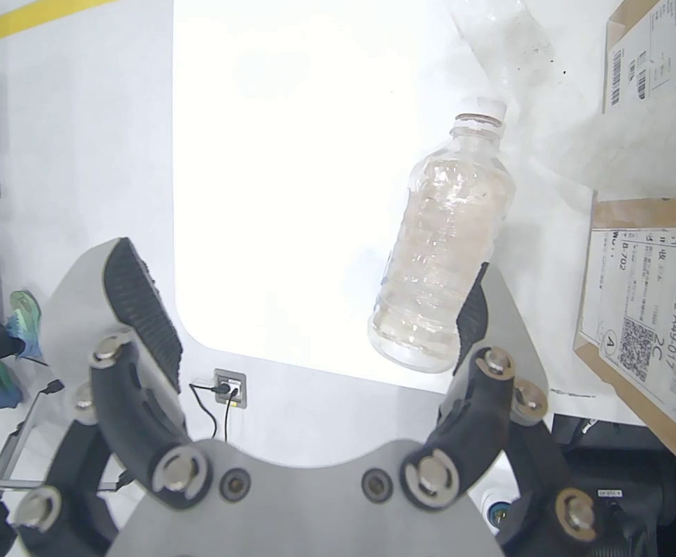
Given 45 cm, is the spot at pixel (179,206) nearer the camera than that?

Yes

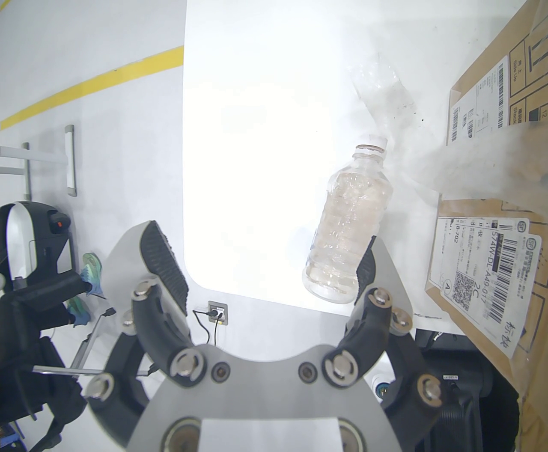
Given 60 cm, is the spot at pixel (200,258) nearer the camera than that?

Yes

